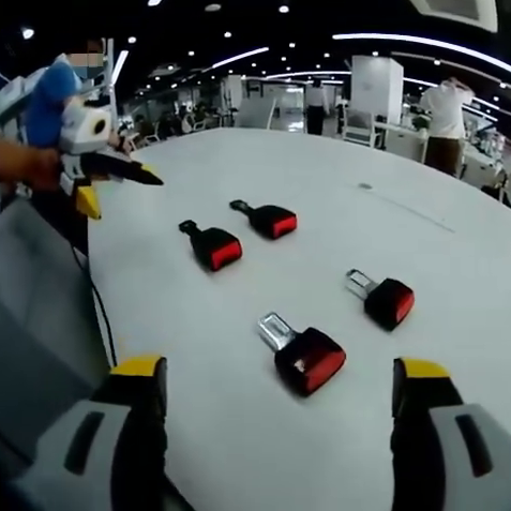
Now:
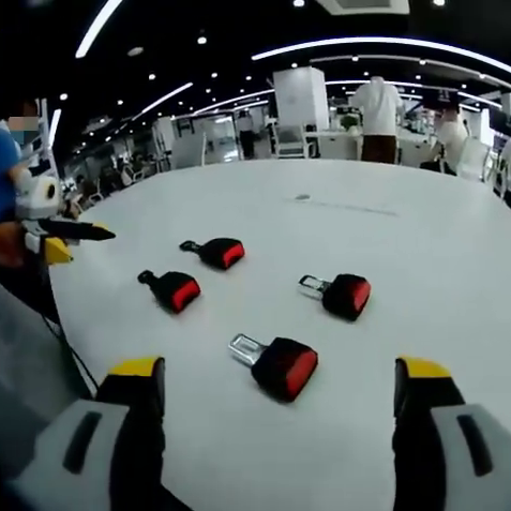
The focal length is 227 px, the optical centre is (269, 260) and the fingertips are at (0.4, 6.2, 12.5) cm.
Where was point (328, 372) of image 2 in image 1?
[352, 376]
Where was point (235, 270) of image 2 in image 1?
[282, 242]
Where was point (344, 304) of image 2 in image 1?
[386, 312]
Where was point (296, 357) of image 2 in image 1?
[324, 353]
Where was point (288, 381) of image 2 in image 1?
[309, 377]
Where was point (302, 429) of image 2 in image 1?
[312, 428]
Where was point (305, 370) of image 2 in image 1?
[330, 369]
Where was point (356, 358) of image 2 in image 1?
[381, 370]
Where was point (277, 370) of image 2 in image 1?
[301, 363]
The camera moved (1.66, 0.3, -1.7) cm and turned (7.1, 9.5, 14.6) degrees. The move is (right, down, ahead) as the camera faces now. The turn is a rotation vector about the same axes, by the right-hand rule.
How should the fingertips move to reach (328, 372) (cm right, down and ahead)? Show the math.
Match in image 1: (352, 376)
Lens distortion: too large to triangulate
Depth ≈ 19.5 cm
Right of the camera ≈ 5.7 cm
Down from the camera ≈ 10.8 cm
Offset = (right, down, depth) − fingertips = (5.7, 10.8, 19.5) − (0.4, 6.2, 12.5) = (5.3, 4.6, 7.0) cm
Would closing now pinch that exact spot? no
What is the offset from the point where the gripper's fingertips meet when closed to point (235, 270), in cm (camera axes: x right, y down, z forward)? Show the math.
Match in image 1: (282, 242)
Lens distortion: small
Corrected for the turn = (282, 242) rotated by (-7.1, -9.5, -14.6) degrees = (243, 272)
Disparity in x = 243 − 235 = 8 px, too small to triangulate
Depth ≈ 35.6 cm
Right of the camera ≈ -5.5 cm
Down from the camera ≈ 1.5 cm
Offset = (right, down, depth) − fingertips = (-5.5, 1.5, 35.6) − (0.4, 6.2, 12.5) = (-5.9, -4.7, 23.1) cm
Would closing now pinch that exact spot? no
